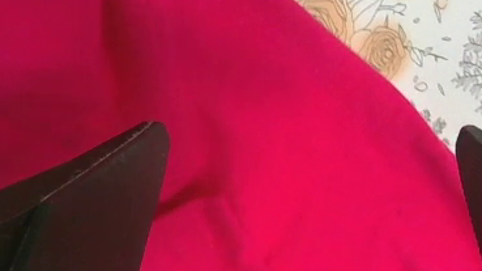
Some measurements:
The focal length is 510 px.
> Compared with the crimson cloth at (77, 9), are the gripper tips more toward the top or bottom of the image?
Bottom.
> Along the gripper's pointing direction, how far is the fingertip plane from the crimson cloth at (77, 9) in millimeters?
24 mm.
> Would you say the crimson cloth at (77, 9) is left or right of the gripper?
Left.
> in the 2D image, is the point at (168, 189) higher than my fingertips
No.
